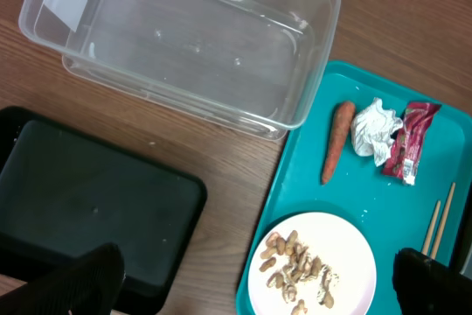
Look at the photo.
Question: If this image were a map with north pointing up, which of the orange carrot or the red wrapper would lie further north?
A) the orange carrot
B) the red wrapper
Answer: A

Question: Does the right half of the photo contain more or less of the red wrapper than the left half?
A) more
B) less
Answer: A

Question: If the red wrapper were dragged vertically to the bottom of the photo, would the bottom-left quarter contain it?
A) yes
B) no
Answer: B

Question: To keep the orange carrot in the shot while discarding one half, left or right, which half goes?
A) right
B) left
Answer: B

